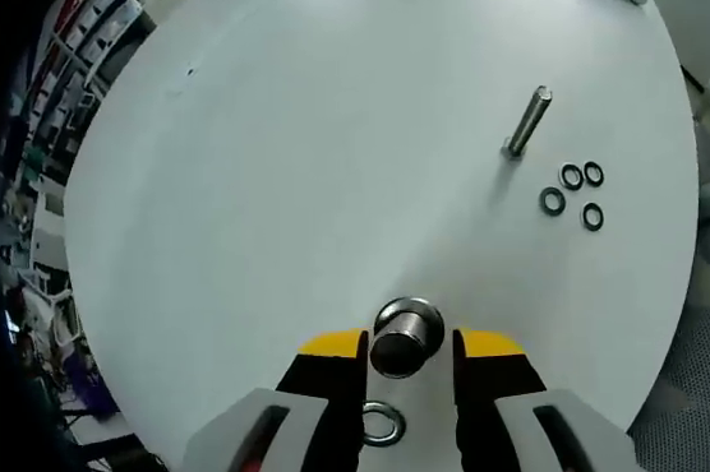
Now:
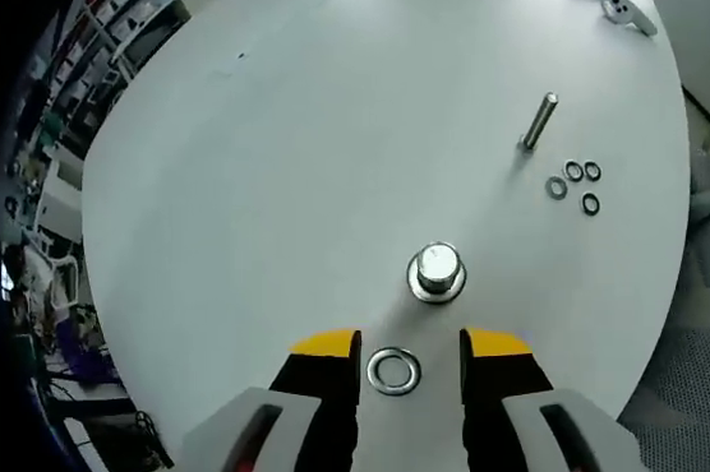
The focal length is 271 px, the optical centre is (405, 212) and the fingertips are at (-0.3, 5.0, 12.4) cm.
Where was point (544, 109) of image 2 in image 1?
[535, 106]
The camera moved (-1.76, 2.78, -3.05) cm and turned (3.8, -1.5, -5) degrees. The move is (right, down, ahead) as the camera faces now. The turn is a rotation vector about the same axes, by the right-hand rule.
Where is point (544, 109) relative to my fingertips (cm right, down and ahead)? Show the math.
Same point in image 1: (535, 106)
Lens distortion: too large to triangulate
Depth by eye ≈ 15.1 cm
Right of the camera ≈ 9.1 cm
Down from the camera ≈ -6.7 cm
From the fingertips = (right, down, depth) − fingertips = (9.1, -6.7, 15.1) − (-0.3, 5.0, 12.4) = (9.4, -11.7, 2.7) cm
Is that point where the fingertips would close? no
